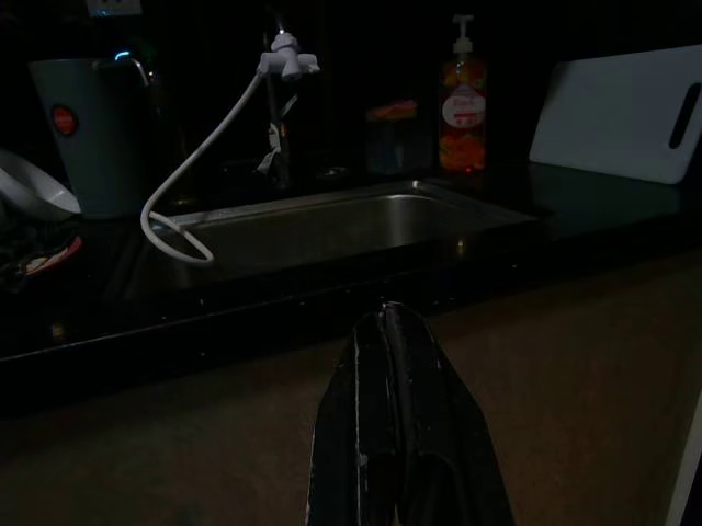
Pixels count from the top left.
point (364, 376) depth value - 7.7 centimetres.
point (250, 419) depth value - 42.9 centimetres.
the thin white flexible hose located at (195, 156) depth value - 70.1 centimetres.
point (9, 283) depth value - 39.3 centimetres.
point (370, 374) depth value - 7.8 centimetres.
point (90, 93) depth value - 63.7 centimetres.
